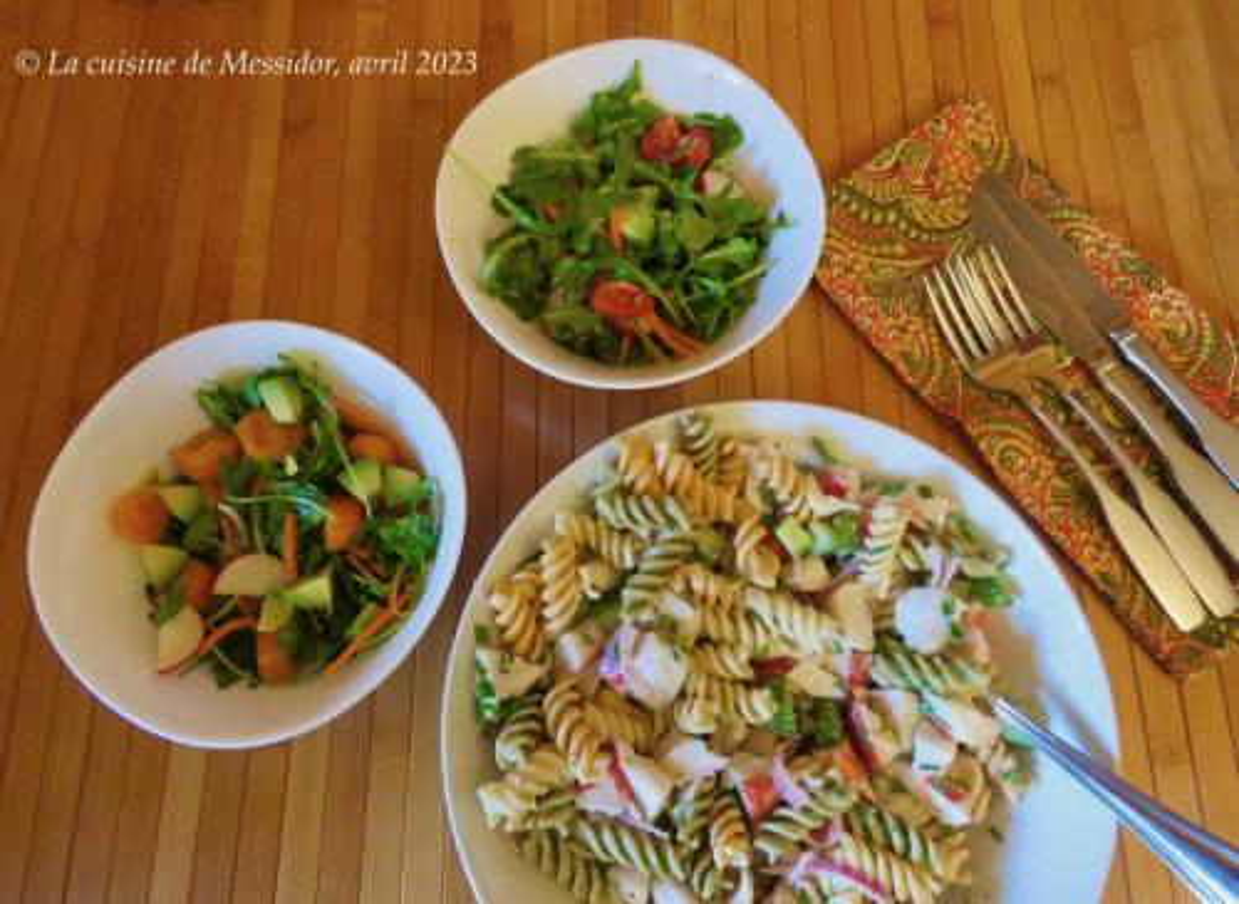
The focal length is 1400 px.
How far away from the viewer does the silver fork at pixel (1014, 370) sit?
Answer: 55.9 cm
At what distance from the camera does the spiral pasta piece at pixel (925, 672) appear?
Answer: 49.8 cm
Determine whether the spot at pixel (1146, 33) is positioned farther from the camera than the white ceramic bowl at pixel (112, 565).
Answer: yes
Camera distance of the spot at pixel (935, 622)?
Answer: 50.2 cm
